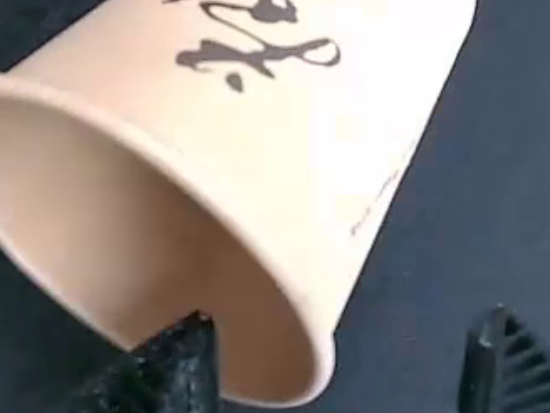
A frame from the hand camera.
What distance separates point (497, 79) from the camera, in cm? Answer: 26.8
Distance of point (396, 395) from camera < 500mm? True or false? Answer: True.
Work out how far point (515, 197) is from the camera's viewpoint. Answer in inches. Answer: 11.6
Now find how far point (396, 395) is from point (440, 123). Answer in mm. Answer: 94
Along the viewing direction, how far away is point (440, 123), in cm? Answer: 25.0
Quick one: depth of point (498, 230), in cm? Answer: 29.0
